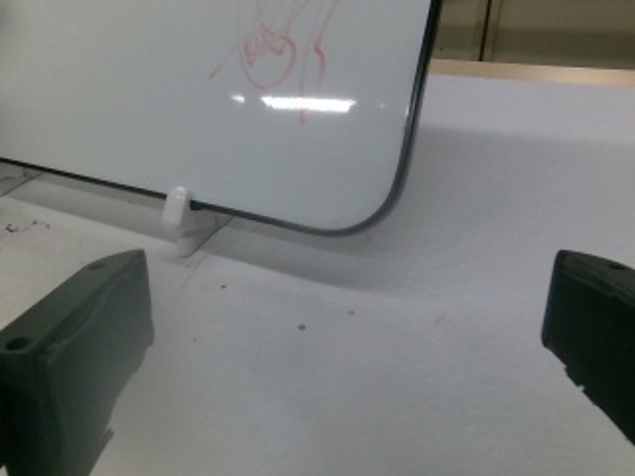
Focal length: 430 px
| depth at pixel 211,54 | 8 inches |
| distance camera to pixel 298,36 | 8 inches |
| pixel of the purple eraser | no purple eraser in this image |
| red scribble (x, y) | 270,50 |
